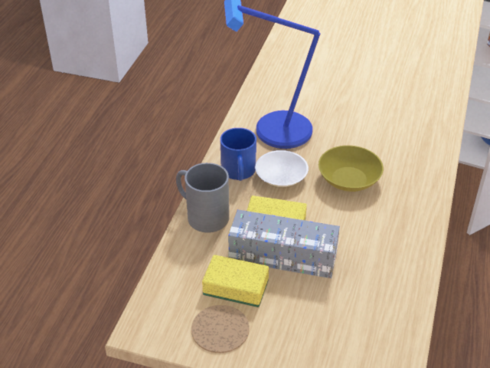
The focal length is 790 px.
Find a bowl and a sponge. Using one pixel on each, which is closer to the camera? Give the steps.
Bowl: pixel (282, 168), depth ~ 165.9 cm
Sponge: pixel (235, 280), depth ~ 138.5 cm
Depths: 138.5 < 165.9
Closer to the camera: sponge
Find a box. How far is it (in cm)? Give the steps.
Position in the image: (284, 243)
Edge pixels: (229, 234), (336, 252)
Size in the image = sqrt((336 - 229)**2 + (252 - 234)**2) = 109 px
Physical size ~ 19.6 cm
Depth = focal length * physical size / size in the image = 790 * 19.6 / 109 = 142.1 cm
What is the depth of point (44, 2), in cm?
329.9
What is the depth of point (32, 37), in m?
3.749
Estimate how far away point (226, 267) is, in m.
1.409
